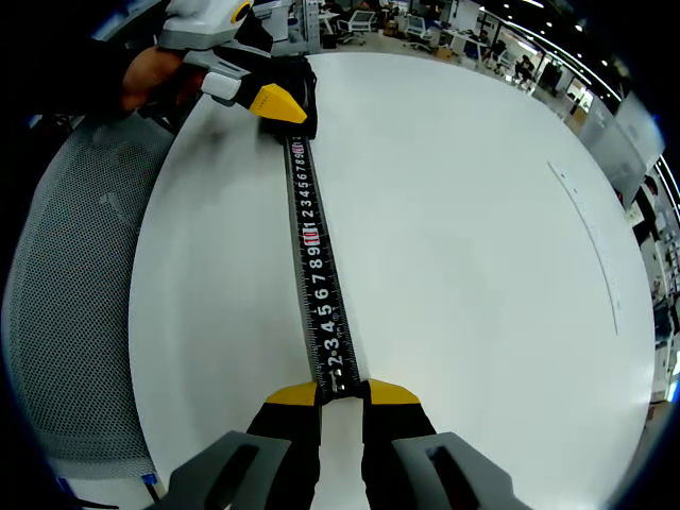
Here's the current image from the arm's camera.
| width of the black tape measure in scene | 22 mm. |
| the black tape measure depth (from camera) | 118 mm. |
